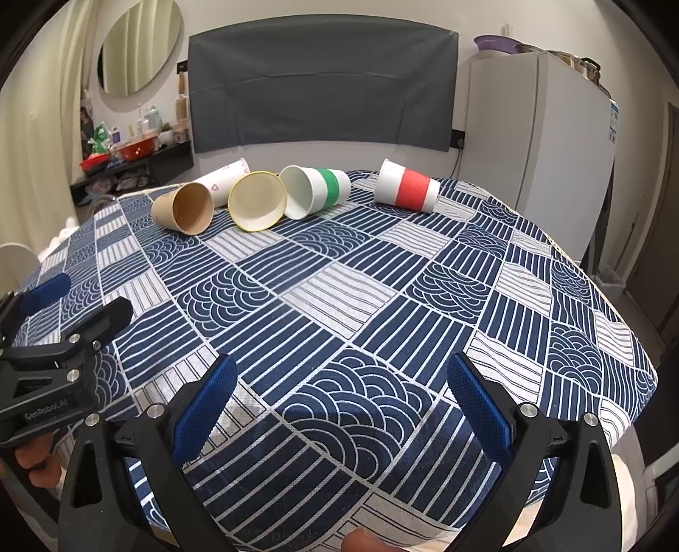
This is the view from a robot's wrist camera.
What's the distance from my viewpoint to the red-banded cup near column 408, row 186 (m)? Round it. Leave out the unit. 0.35
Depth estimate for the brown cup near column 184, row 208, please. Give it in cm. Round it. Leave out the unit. 32
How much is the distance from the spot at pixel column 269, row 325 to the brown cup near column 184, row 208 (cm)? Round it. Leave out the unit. 25
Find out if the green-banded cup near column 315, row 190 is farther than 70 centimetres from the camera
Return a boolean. False
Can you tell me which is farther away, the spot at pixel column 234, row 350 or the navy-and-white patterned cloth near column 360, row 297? navy-and-white patterned cloth near column 360, row 297
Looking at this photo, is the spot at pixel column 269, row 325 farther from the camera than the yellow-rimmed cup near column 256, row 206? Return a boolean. False
